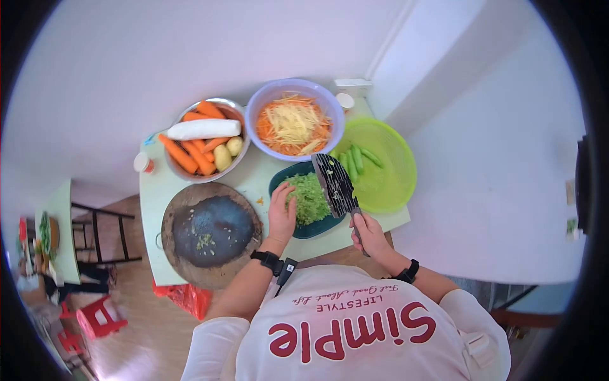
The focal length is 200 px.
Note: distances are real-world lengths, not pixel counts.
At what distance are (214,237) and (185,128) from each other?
0.353 m

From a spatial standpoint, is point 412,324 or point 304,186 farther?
point 304,186

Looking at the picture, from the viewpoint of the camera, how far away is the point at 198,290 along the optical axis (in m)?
0.988

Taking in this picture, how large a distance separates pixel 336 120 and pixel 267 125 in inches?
8.97

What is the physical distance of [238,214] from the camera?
1.837 ft

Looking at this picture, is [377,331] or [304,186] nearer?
[377,331]

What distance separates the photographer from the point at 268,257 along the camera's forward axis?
0.402 m

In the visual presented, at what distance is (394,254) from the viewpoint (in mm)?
355

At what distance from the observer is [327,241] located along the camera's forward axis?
2.078 ft

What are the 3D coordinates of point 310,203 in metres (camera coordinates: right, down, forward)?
(0.049, 0.060, 0.598)

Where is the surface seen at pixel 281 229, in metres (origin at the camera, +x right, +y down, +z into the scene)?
(-0.029, 0.104, 0.438)

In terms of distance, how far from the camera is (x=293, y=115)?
0.572 meters

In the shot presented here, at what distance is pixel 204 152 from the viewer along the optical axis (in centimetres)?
55.3

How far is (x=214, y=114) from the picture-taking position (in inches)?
22.78

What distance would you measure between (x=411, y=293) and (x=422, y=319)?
58 millimetres

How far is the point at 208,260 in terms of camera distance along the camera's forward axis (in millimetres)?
516

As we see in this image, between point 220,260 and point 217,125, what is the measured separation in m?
0.406

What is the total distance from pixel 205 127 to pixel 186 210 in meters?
0.267

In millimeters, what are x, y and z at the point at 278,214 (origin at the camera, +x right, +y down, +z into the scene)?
(-34, 70, 442)

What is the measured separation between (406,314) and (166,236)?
25.65 inches
